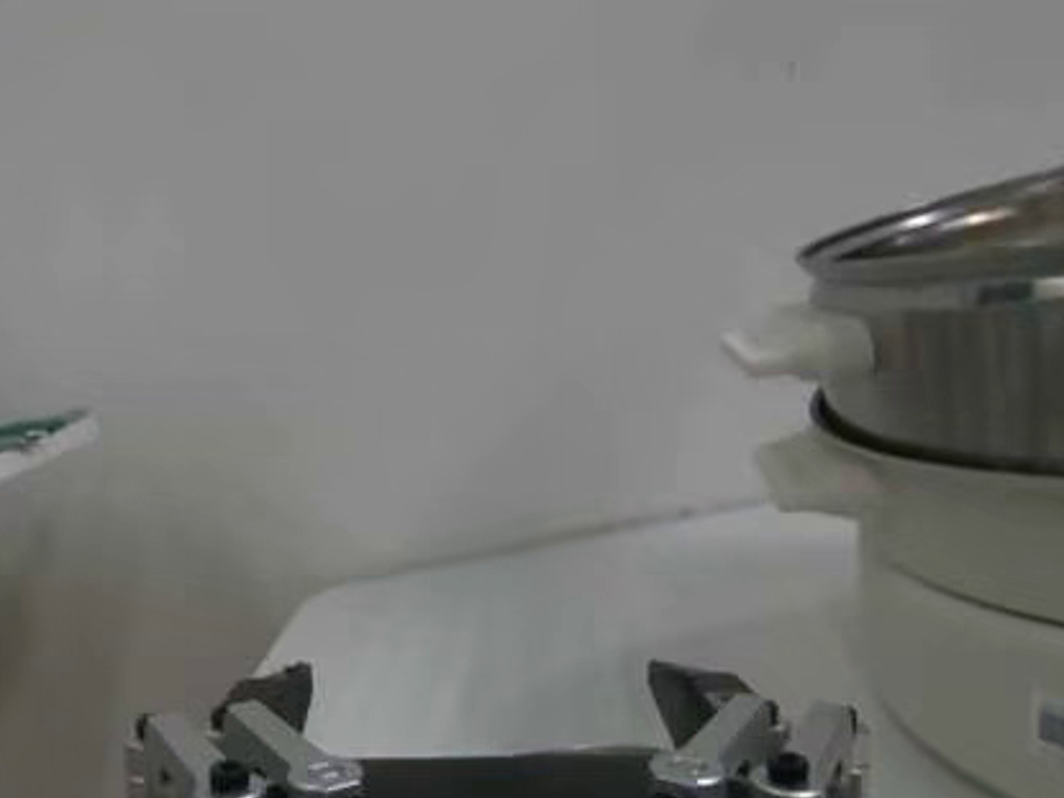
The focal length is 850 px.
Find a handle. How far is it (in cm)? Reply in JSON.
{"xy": [808, 342], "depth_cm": 32.0}
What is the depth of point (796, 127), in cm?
61.6
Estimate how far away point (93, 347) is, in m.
0.770
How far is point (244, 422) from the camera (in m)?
0.763
